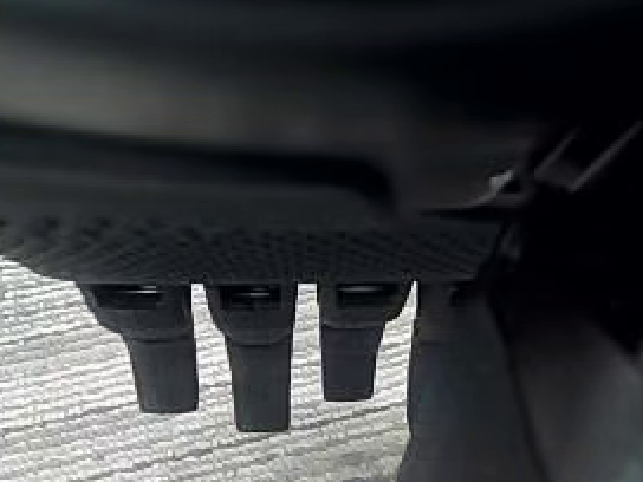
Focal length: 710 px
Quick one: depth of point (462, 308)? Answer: Around 2.7 inches.
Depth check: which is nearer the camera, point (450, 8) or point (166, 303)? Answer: Should be point (450, 8).
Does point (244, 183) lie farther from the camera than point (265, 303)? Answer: no
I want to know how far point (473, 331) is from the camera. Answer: 2.3 inches from the camera.
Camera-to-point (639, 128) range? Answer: 2.2 inches from the camera.
